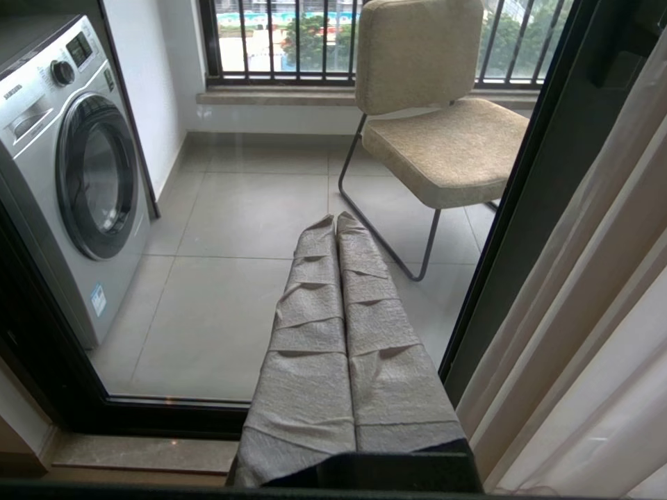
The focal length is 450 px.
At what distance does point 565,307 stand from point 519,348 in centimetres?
7.9

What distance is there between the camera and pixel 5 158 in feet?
2.582

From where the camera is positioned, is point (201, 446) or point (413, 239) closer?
point (201, 446)

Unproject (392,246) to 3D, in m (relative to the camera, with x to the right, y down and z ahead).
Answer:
(0.193, -0.010, 1.503)

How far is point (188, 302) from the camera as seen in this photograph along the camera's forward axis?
1336 mm

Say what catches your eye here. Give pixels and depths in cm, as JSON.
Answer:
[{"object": "silver washing machine", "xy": [60, 166], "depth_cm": 92.9}]

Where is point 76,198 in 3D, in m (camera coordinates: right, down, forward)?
(-0.585, -0.116, 0.988)

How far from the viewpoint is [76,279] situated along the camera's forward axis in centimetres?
101.2

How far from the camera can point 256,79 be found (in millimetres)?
1784

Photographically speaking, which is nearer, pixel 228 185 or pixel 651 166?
pixel 651 166

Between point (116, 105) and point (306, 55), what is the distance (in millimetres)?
818

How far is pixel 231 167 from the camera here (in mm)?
1777

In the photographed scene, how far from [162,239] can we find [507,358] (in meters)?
1.268

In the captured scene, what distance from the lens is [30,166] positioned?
2.776 feet

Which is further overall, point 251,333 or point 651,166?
point 251,333

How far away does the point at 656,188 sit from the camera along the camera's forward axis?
35.2 cm

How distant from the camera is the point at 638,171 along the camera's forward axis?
345mm

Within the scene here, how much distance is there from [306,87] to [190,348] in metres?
1.115
